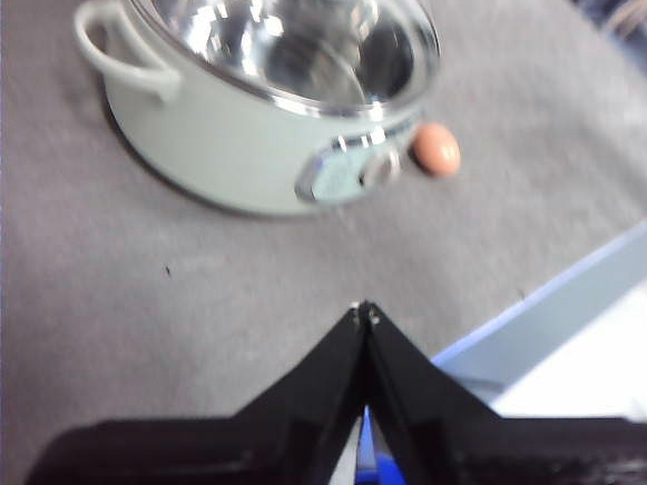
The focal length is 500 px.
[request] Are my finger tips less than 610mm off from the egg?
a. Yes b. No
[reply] a.
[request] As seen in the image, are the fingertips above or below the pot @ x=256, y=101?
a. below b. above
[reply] a.
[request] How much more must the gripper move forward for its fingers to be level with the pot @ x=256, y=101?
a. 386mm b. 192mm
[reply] b.
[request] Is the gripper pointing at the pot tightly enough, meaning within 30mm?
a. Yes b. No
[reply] b.
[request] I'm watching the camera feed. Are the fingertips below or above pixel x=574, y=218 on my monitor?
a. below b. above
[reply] a.
